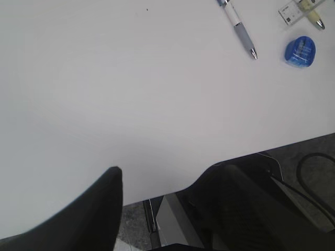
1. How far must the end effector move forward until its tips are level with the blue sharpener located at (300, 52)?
0.272 metres.
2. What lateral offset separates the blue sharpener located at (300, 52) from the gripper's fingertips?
0.182 metres to the right.
